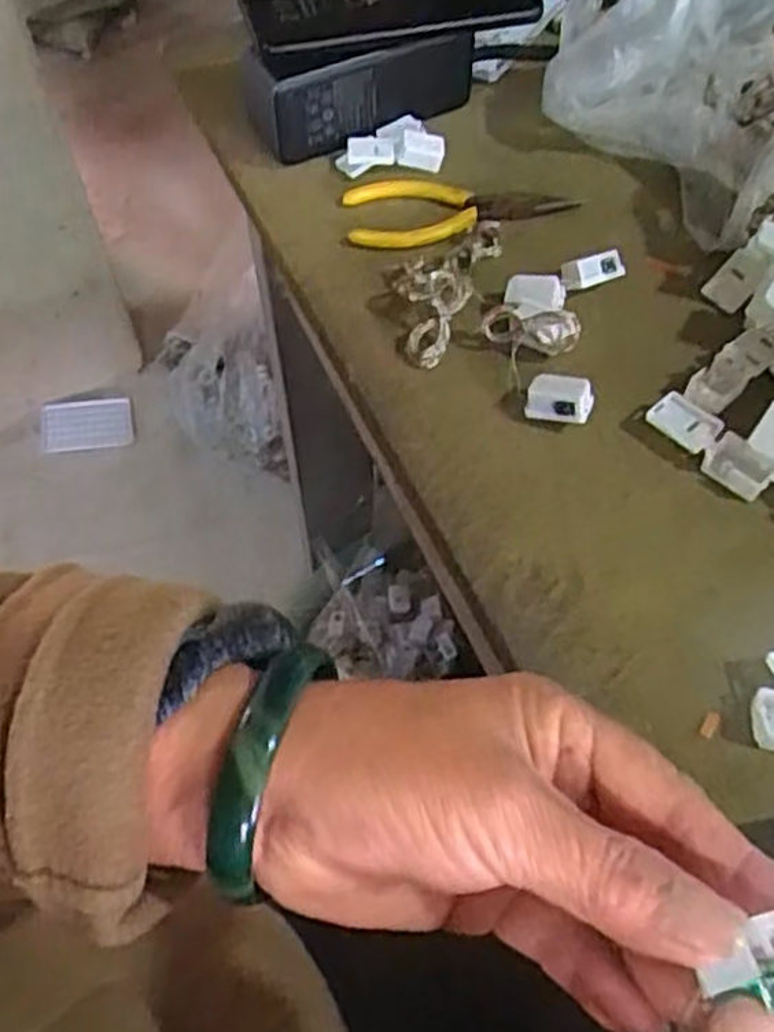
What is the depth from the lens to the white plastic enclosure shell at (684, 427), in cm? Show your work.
Edges: (655, 402), (713, 443)
True size parallel to the image plane ~ 3.1 cm
Size in the image = sqrt((713 - 655)**2 + (443 - 402)**2) = 71 px
Focal length ~ 890 px
Distance = focal length * true size / size in the image = 890 * 3.1 / 71 = 38.9 cm
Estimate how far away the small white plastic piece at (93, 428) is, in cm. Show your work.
Edges: (41, 429), (133, 420)
True size parallel to the image plane ~ 13.7 cm
Size in the image = sqrt((133 - 41)**2 + (429 - 420)**2) = 92 px
Distance = focal length * true size / size in the image = 890 * 13.7 / 92 = 132.5 cm
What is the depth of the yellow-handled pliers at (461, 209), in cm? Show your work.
Edges: (340, 205), (579, 205)
True size parallel to the image plane ~ 13.0 cm
Size in the image = 579 - 340 = 239 px
Distance = focal length * true size / size in the image = 890 * 13.0 / 239 = 48.4 cm
